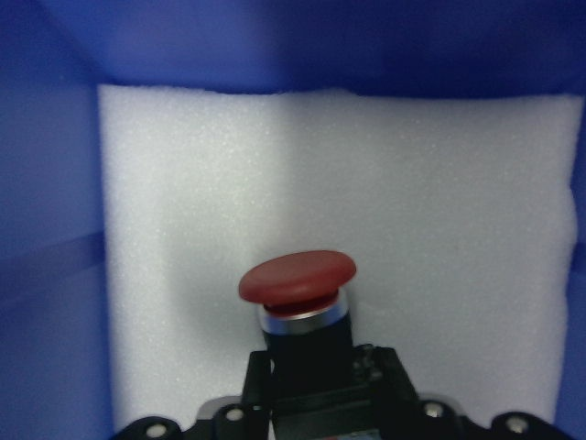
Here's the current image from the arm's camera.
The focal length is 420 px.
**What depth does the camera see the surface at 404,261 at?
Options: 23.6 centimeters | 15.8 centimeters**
15.8 centimeters

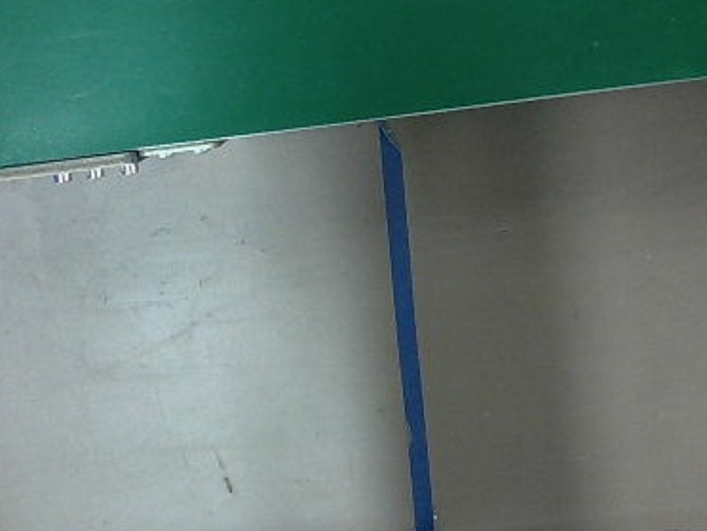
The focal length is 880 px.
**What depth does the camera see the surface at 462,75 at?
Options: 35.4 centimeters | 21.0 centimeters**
35.4 centimeters

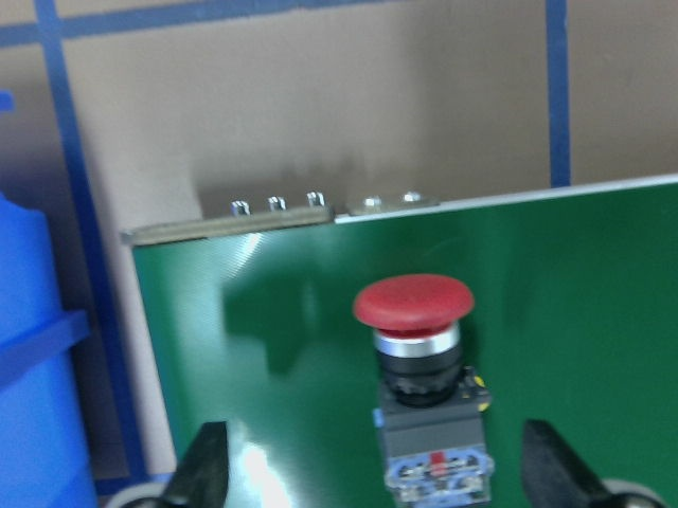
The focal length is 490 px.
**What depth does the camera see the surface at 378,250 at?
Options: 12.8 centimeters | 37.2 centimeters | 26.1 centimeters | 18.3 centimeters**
18.3 centimeters

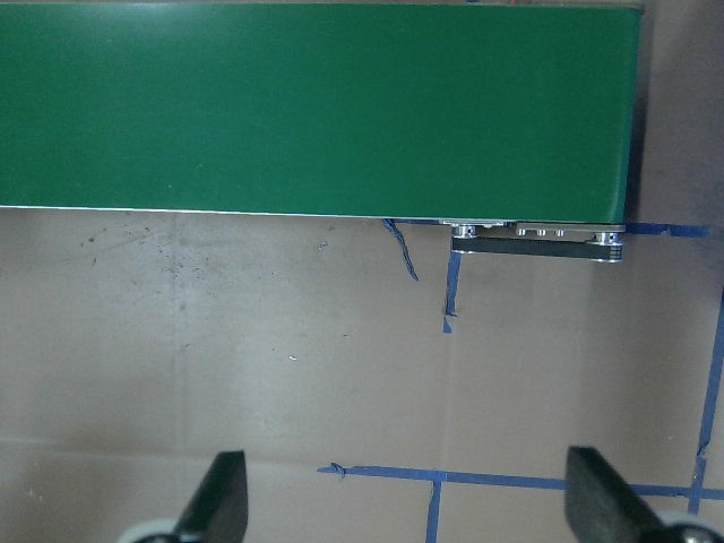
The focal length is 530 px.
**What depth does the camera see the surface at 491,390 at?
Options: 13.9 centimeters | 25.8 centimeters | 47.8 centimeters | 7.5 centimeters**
47.8 centimeters

